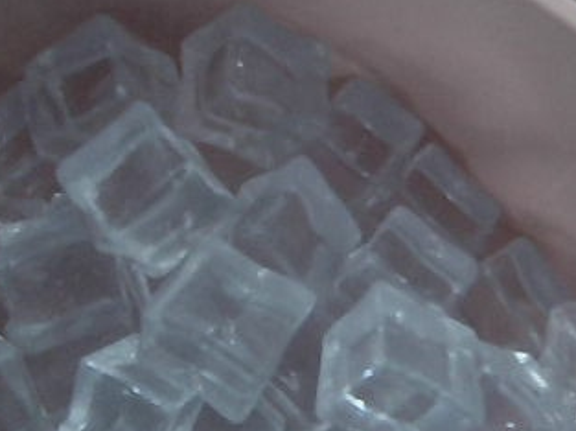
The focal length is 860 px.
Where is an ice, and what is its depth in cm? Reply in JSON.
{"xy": [253, 74], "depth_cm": 16.4}
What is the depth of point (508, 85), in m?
0.151
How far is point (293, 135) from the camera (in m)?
0.168
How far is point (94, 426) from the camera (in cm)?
16.1
